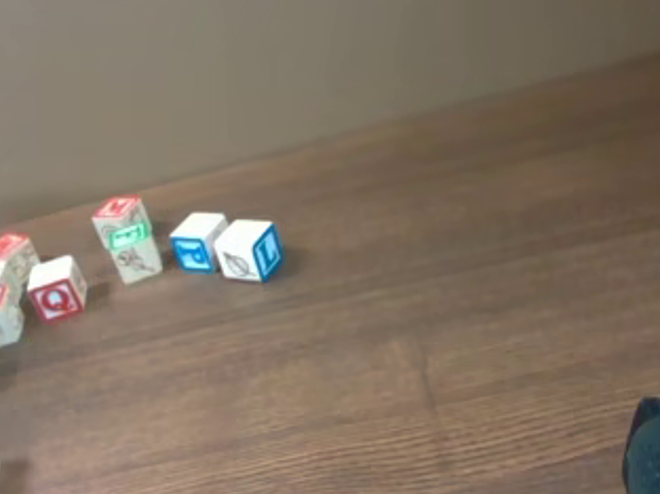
**Question:** one word, left or right: which side of the red marking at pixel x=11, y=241 is the cube at pixel x=249, y=248 on in the picture?
**Answer:** right

**Question:** For grasp planning: is the width of the cube at pixel x=249, y=248 less than 0.8 inches? Write 1 for yes and 0 for no.
**Answer:** 0

